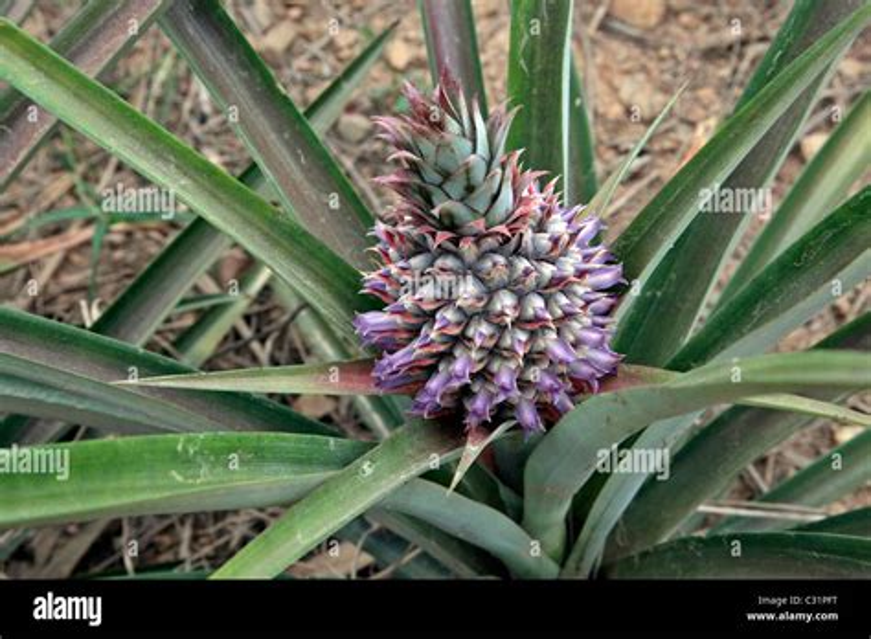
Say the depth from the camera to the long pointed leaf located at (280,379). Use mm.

Looks like 695 millimeters.

